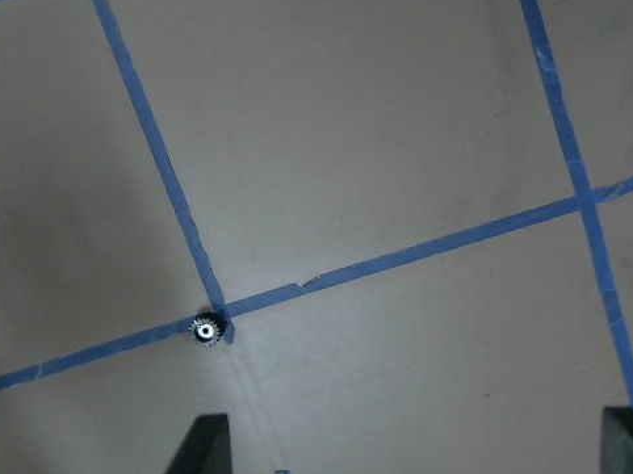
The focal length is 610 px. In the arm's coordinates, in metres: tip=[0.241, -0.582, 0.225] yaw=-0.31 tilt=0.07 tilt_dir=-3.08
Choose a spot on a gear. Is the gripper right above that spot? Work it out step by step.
Gear: pixel (208, 326)
Where the gripper would land: (408, 244)
Offset right in the image ≈ -0.134 m
Offset up in the image ≈ -0.053 m
Image right, in the arm's axes = (cos(yaw), sin(yaw)) = (cos(-0.31), sin(-0.31)) = (0.952, -0.305)
Image up, in the arm's axes = (-sin(yaw), cos(yaw)) = (0.305, 0.952)
Move = offset right × image right + offset up × image up = -0.134 × (0.952, -0.305) + (-0.053) × (0.305, 0.952) = (-0.144, -0.010) m
Target = tip + move = (0.241, -0.582) + (-0.144, -0.010) = (0.097, -0.592) m
Distance to move = √((-0.144)² + (-0.010)²) = 0.144 m
Lined up (within 0.02 m)? 0.144 ≥ 0.02, so no
